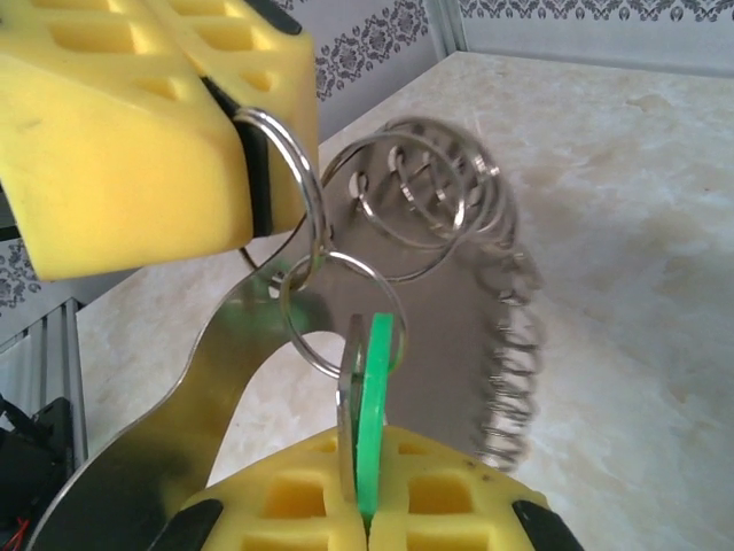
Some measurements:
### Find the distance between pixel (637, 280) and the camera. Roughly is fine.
It's 33 cm away.

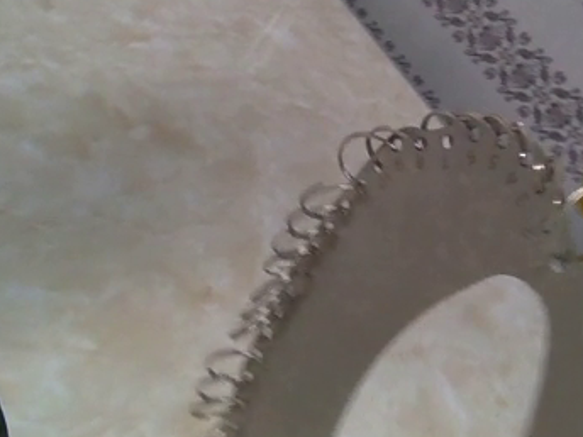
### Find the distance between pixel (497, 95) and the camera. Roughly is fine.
It's 76 cm away.

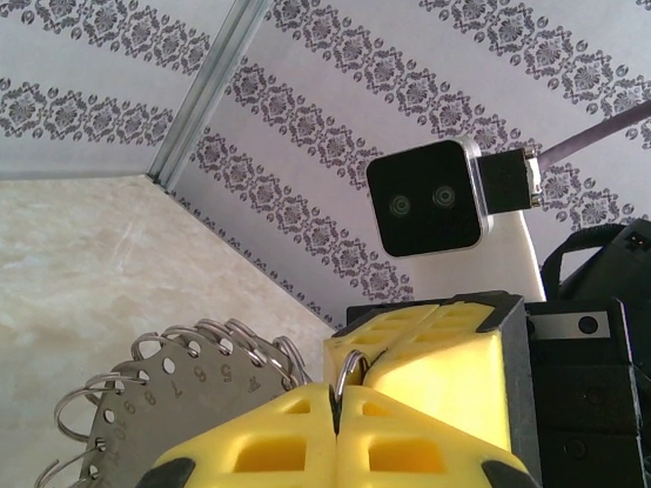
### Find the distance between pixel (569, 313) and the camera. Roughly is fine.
It's 16 cm away.

